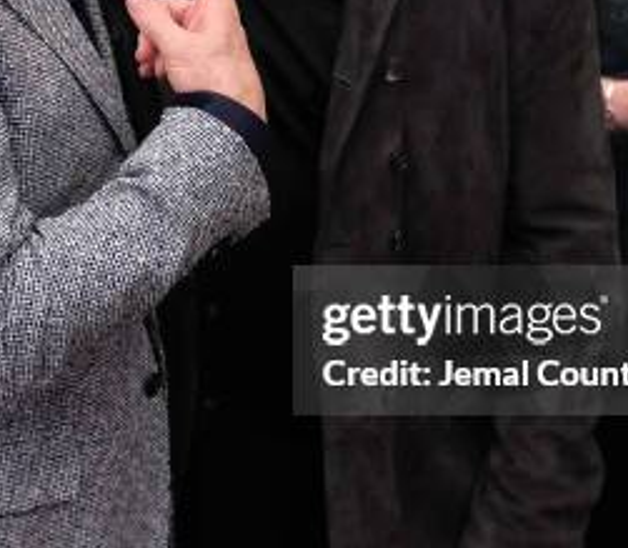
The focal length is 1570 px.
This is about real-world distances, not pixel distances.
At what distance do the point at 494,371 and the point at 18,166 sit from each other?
66 cm

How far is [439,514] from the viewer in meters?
1.55

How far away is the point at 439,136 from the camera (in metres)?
1.45

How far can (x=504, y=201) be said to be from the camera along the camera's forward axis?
1.52 m

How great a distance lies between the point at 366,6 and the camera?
4.64 ft

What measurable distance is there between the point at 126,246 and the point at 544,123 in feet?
2.00

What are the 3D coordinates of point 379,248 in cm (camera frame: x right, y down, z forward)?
(6, -2, 145)

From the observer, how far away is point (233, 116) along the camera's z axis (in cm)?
106

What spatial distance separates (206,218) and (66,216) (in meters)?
0.09

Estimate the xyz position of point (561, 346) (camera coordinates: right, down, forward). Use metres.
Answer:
(0.24, 0.07, 1.56)

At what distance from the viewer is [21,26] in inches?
42.4

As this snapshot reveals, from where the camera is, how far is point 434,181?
1.46 meters

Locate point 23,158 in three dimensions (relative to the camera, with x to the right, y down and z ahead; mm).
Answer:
(-201, -79, 1073)

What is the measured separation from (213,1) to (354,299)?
1.44 feet

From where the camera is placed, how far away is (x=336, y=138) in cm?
142

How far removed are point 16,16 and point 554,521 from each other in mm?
763

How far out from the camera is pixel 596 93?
1.53 m
